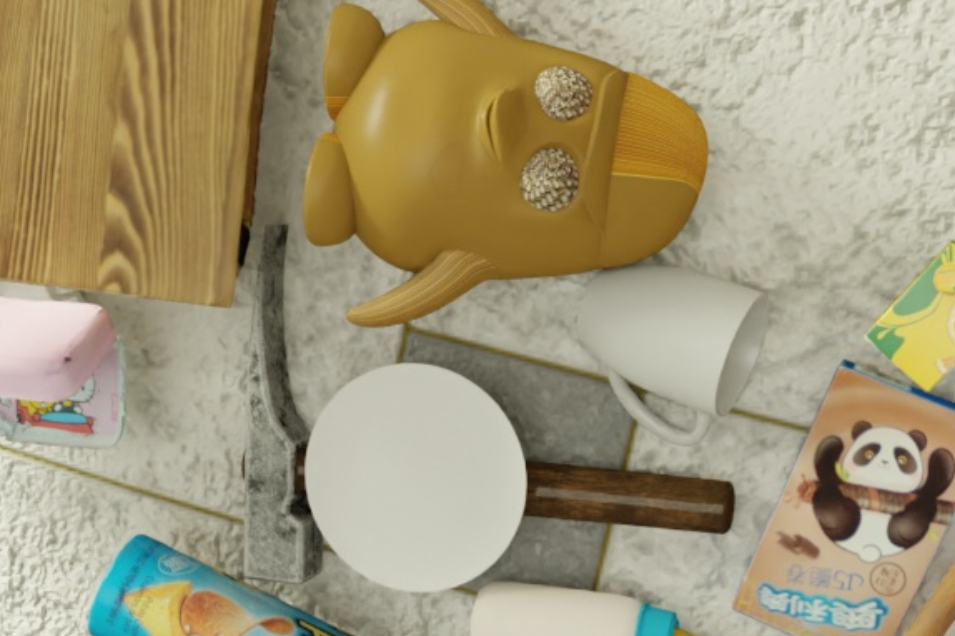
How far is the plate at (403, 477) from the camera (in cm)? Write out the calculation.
Edge pixels: (415, 364), (415, 593)
Actual size parallel to the image plane ≈ 13.4 cm
Apparent size = 593 - 364 = 229 px
Focal length ≈ 1530 px
Depth = focal length · actual size / apparent size = 1530 · 13.4 / 229 = 89.5 cm
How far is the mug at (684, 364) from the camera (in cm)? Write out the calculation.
Edge pixels: (572, 327), (768, 326)
Actual size parallel to the image plane ≈ 10.9 cm
Apparent size = √((768 - 572)² + (327 - 326)²) = 196 px
Depth = focal length · actual size / apparent size = 1530 · 10.9 / 196 = 85.1 cm
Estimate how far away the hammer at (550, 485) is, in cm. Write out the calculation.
Edge pixels: (246, 495), (736, 498)
Actual size parallel to the image plane ≈ 28.9 cm
Apparent size = √((736 - 246)² + (498 - 495)²) = 490 px
Depth = focal length · actual size / apparent size = 1530 · 28.9 / 490 = 90.2 cm
